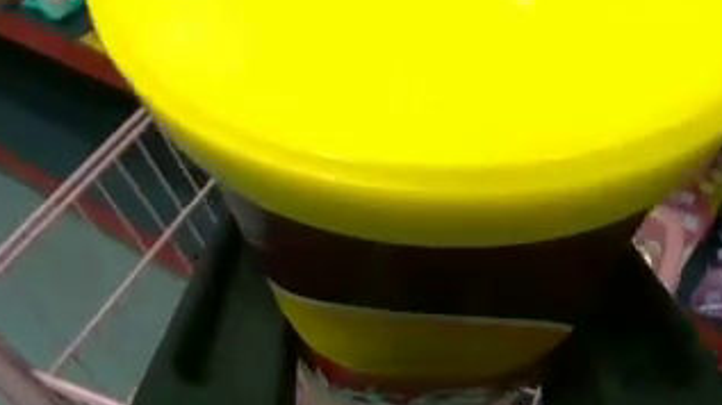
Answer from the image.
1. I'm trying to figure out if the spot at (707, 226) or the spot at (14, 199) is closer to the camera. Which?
spot at (707, 226)
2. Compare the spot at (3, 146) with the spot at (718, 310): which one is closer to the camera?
spot at (718, 310)
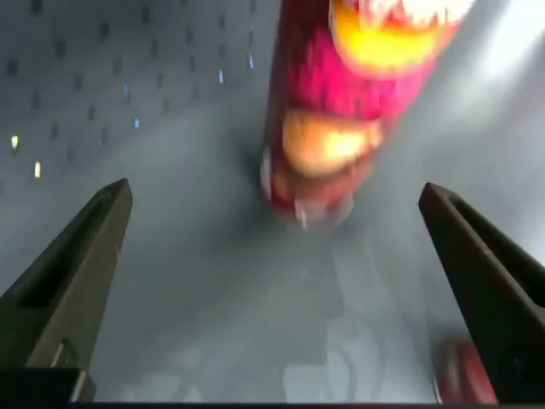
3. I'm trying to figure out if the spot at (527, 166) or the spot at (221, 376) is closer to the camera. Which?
spot at (221, 376)
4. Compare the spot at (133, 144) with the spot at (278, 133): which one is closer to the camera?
spot at (278, 133)
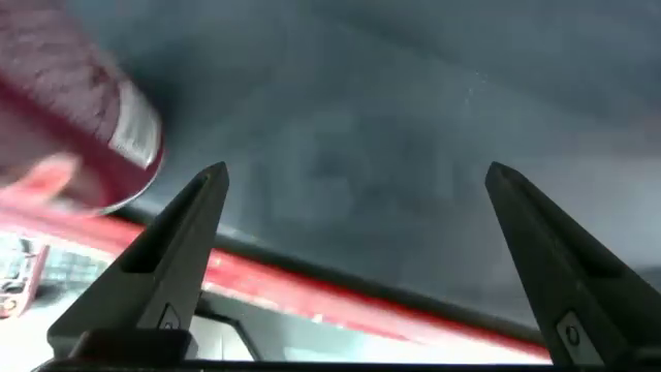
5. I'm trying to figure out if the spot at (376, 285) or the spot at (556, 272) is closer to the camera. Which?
spot at (556, 272)
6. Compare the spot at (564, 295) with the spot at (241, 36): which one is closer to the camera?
spot at (564, 295)
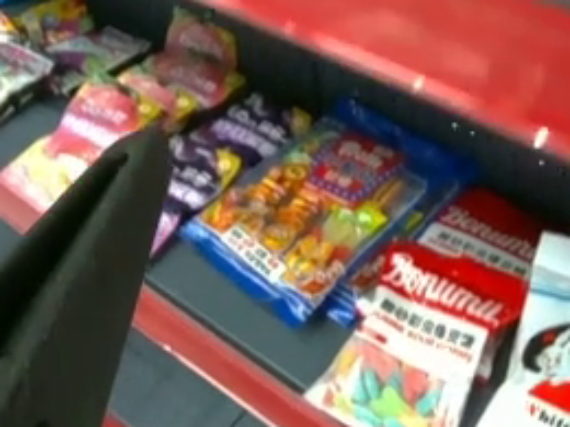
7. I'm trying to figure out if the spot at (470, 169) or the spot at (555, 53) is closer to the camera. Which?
spot at (555, 53)
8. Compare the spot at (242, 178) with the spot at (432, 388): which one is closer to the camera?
spot at (432, 388)
